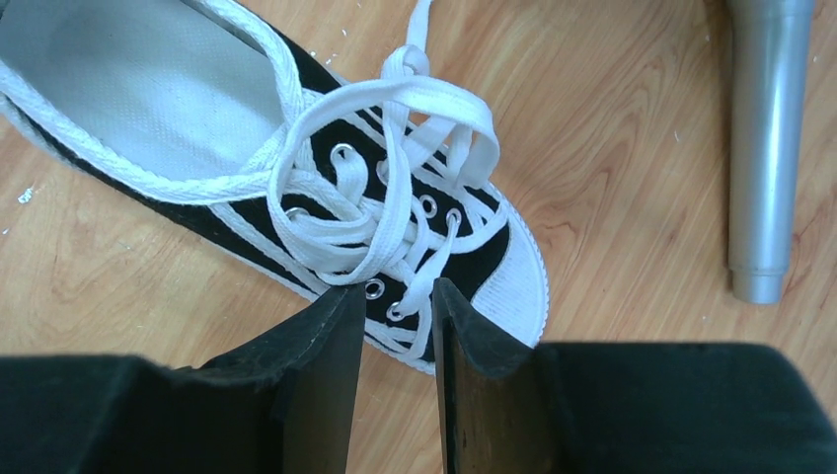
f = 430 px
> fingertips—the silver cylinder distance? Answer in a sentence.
The distance separating the silver cylinder from the fingertips is 10.3 inches.
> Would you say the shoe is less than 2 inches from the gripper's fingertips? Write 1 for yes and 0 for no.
0
